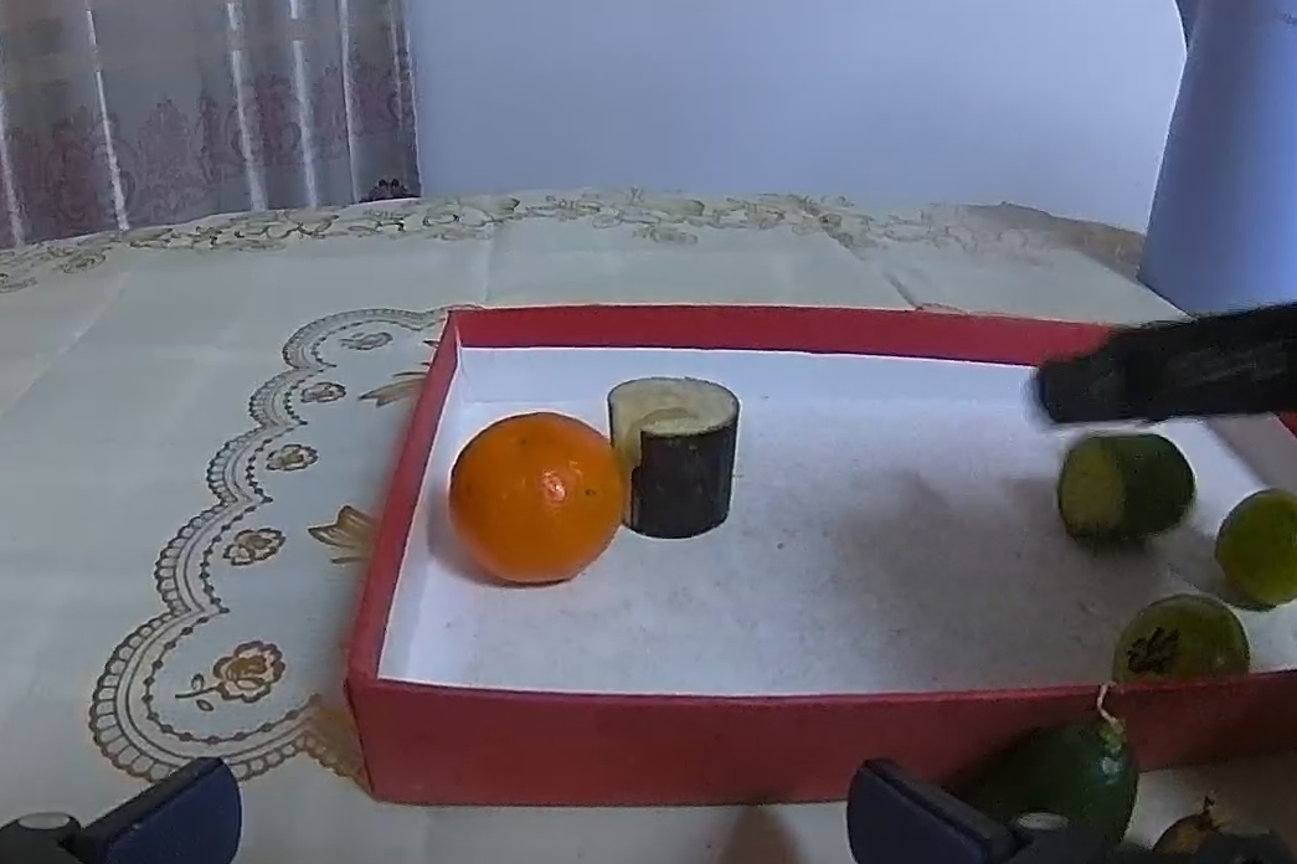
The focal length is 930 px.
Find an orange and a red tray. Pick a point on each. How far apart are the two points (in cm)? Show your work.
Orange: at (534, 490), depth ≈ 21.9 cm
Red tray: at (893, 541), depth ≈ 25.2 cm
Offset in the image plane ≈ 10.2 cm
Depth offset = 25.2 - 21.9 = 3.3 cm
Distance = sqrt(offset in the image plane^2 + depth offset^2) = sqrt(10.2^2 + 3.3^2) = 10.7 cm
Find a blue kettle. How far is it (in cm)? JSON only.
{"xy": [1271, 143], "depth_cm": 37.7}
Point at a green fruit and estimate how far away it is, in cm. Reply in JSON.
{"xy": [1271, 541], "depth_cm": 21.0}
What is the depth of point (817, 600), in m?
0.231
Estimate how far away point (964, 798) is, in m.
0.169
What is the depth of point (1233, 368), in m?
0.134
